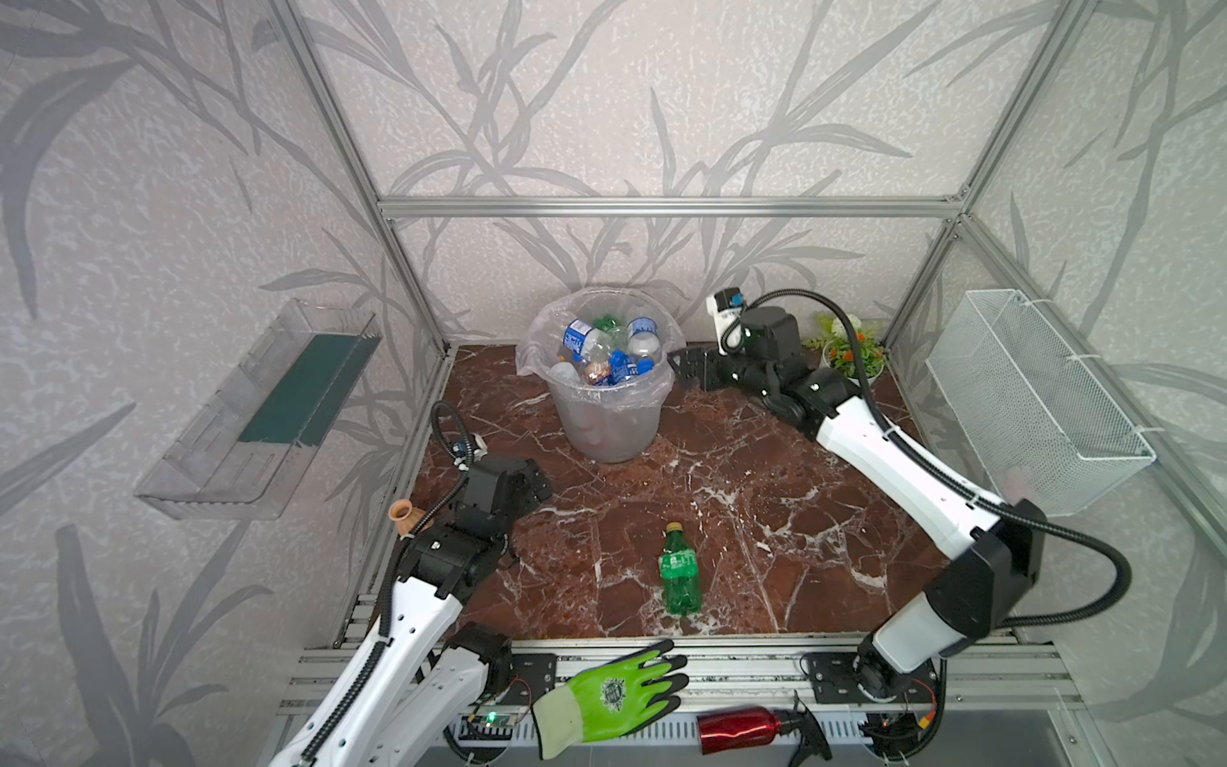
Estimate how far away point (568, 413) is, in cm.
88.2
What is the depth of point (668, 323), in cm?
87.6
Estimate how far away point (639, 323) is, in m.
0.861
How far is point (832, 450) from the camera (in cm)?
55.1
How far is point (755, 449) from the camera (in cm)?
102.9
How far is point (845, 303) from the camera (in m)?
1.184
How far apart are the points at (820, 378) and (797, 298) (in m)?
0.130
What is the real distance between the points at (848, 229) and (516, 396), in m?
0.845
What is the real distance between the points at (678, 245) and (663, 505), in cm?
57.1
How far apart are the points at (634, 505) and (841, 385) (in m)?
0.523
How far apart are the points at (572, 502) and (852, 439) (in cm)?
60.3
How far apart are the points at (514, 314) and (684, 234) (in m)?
0.478
